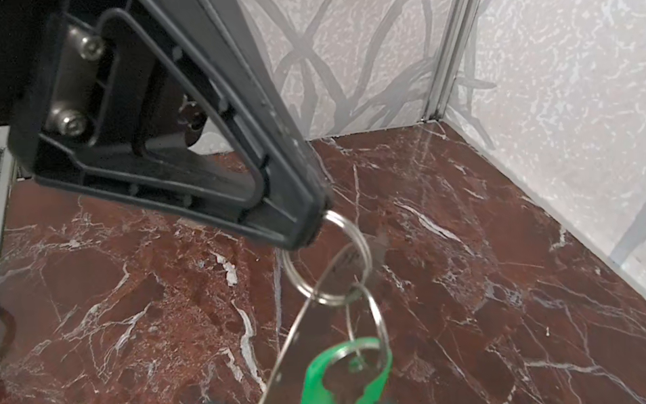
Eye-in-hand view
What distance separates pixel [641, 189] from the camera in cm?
61.5 centimeters
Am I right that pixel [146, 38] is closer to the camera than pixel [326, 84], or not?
yes
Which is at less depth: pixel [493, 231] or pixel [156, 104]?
pixel [156, 104]
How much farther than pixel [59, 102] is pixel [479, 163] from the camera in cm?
65.8 centimeters
